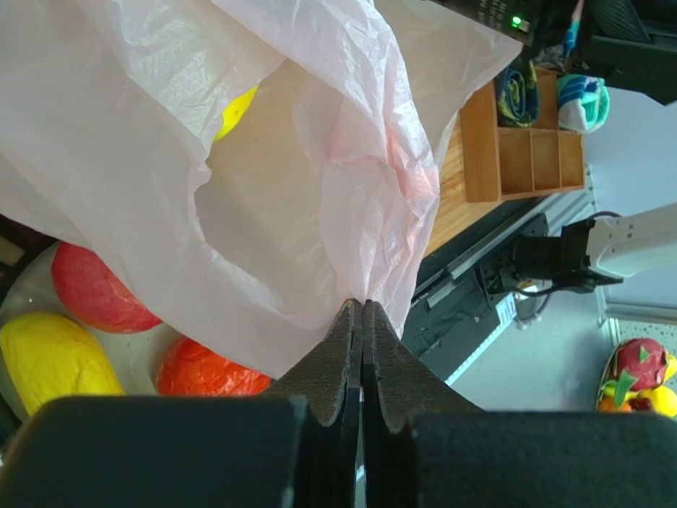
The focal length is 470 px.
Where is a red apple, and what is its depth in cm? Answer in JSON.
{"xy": [100, 300], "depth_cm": 25.6}
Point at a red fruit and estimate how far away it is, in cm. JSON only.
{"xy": [199, 373], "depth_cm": 30.7}
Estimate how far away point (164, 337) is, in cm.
34.4
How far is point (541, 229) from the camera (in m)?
0.729
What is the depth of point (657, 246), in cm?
46.8
